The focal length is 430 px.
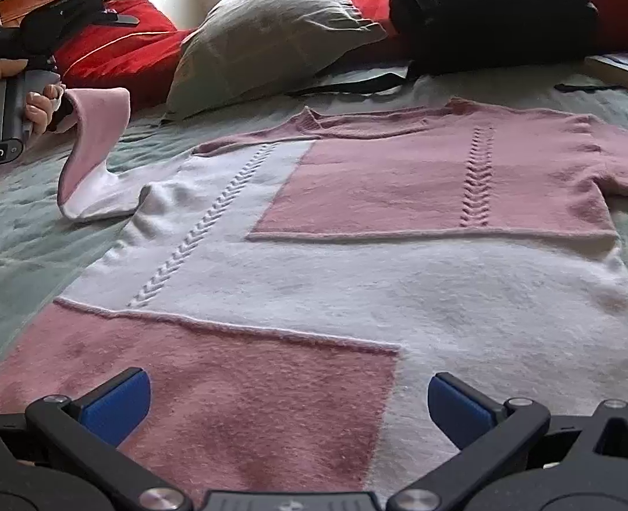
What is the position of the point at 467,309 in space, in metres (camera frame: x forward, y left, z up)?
(0.235, -0.088, -0.030)

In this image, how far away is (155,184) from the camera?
0.44 meters

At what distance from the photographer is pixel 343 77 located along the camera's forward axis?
29.09 inches

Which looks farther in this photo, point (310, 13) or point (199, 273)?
point (310, 13)

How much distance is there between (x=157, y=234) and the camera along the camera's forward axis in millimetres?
396

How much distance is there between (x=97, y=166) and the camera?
1.645ft

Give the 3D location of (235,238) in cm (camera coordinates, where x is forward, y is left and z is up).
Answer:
(35.1, 6.4, 1.4)

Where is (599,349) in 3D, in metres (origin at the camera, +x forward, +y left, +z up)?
(0.190, -0.152, -0.047)

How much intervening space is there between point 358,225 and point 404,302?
3.58 inches

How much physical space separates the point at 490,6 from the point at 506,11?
1.05 inches

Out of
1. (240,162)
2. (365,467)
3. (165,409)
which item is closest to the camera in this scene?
(365,467)

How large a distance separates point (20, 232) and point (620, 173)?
711 millimetres

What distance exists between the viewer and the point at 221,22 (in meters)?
0.81

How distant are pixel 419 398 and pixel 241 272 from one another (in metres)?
0.17

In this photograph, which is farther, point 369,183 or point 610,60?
point 610,60

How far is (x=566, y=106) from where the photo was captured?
17.96 inches

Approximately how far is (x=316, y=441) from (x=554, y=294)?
0.516ft

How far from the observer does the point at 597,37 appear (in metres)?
0.61

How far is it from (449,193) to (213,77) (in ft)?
1.95

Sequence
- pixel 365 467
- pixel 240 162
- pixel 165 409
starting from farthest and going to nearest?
1. pixel 240 162
2. pixel 165 409
3. pixel 365 467

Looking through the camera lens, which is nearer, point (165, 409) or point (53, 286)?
point (165, 409)

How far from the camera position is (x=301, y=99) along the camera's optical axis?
0.68 meters

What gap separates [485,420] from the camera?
94 mm
